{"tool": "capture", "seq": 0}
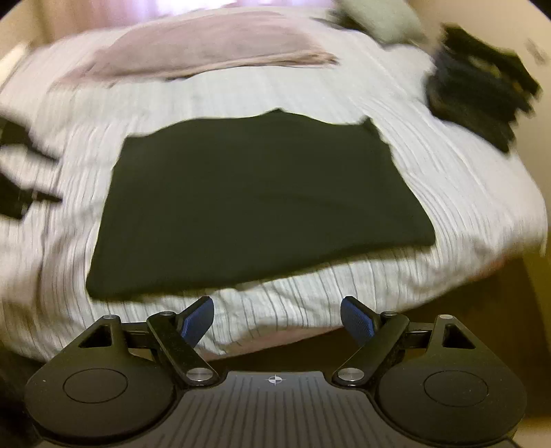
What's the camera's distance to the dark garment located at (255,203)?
13.9 in.

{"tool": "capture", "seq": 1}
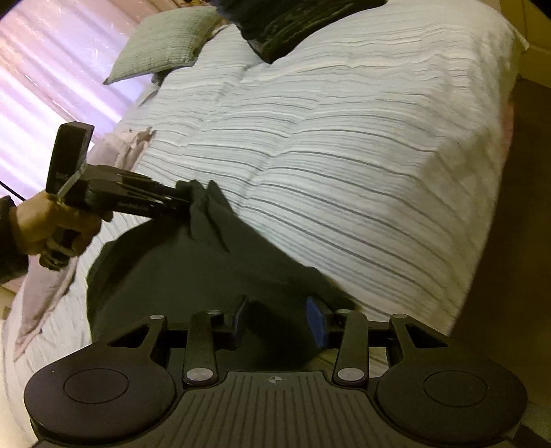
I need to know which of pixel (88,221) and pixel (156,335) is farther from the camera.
Pixel (88,221).

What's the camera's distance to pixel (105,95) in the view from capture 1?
53.8 in.

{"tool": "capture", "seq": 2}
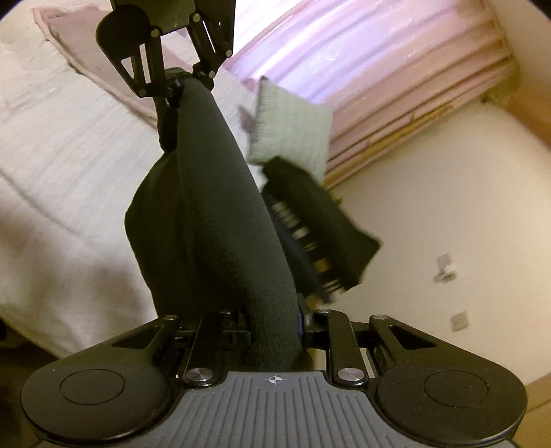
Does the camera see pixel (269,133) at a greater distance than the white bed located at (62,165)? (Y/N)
Y.

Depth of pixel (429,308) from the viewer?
54.8 in.

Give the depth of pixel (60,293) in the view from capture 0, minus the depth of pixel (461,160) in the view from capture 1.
3.6 in.

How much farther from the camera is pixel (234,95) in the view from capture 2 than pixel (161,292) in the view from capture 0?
36.9 in.

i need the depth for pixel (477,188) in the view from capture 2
56.3 in.

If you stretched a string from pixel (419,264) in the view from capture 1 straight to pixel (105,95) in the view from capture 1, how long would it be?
80.6 in.

